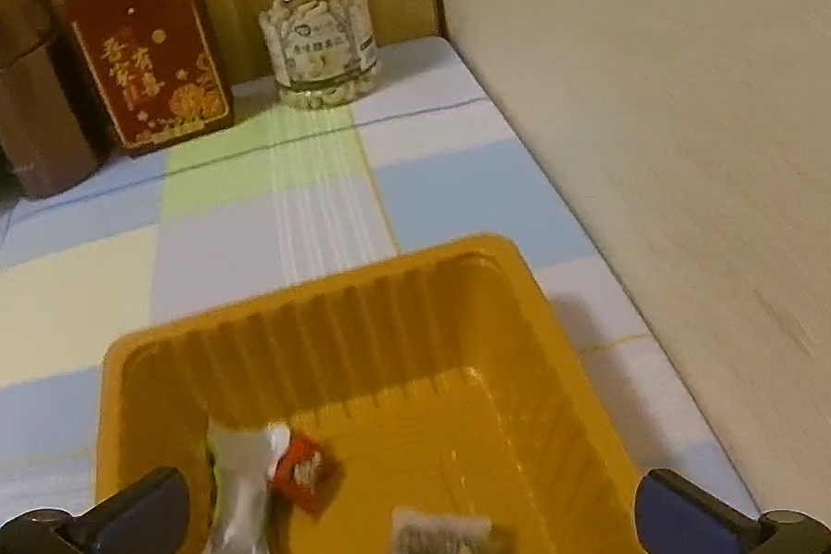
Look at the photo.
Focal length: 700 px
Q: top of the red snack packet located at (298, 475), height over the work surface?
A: Around 1.0in.
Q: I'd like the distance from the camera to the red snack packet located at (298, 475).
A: Around 12.5in.
